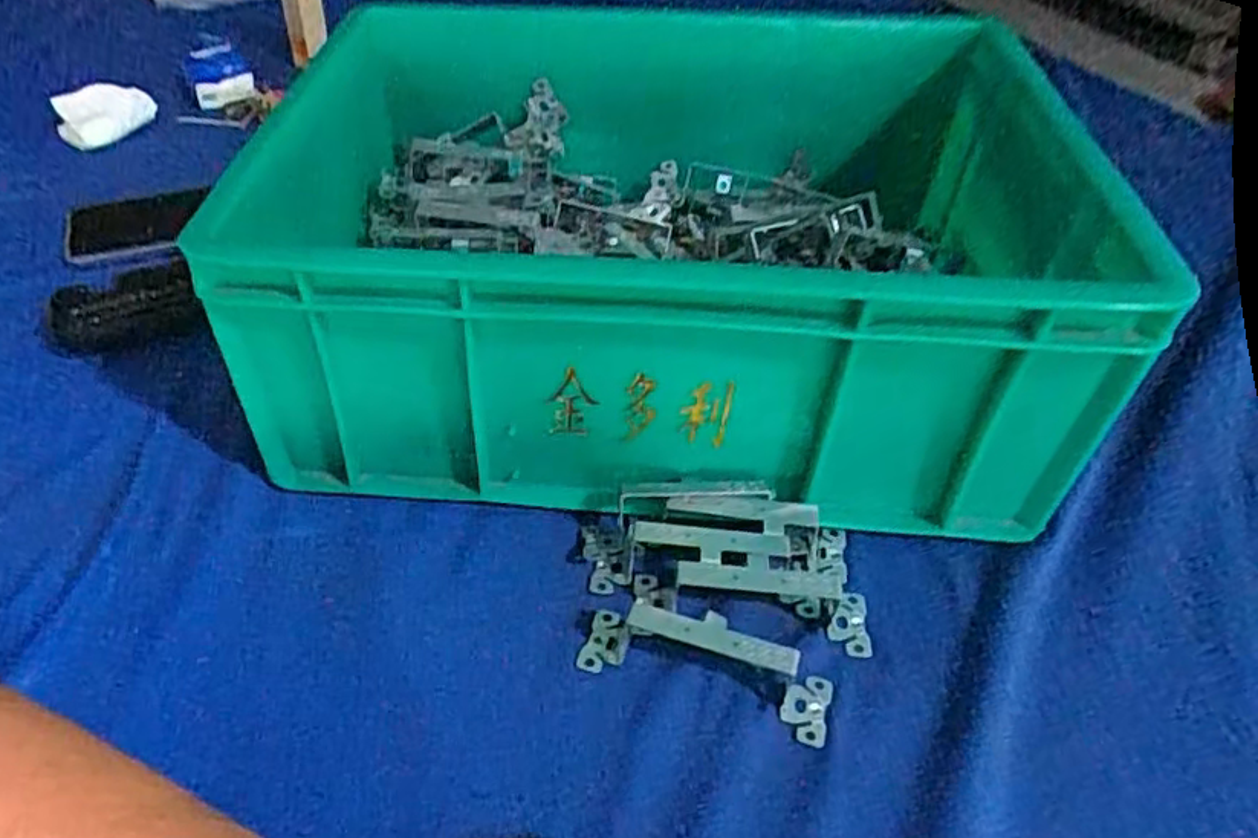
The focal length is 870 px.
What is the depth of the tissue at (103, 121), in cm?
71.3
